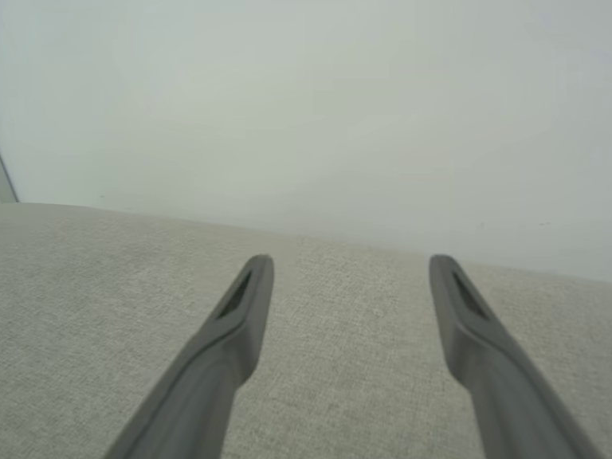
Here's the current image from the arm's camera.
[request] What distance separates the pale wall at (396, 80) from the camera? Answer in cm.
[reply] That's 46.4 cm.
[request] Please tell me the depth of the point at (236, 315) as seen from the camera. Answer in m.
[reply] It's roughly 0.088 m from the lens.
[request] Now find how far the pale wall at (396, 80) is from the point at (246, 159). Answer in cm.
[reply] Roughly 25.1 cm.
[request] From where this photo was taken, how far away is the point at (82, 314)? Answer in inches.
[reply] Depth: 10.6 in.
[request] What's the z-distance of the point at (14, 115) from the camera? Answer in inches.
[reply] The camera is 31.5 in from the point at (14, 115).
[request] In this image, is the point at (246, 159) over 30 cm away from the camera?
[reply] yes
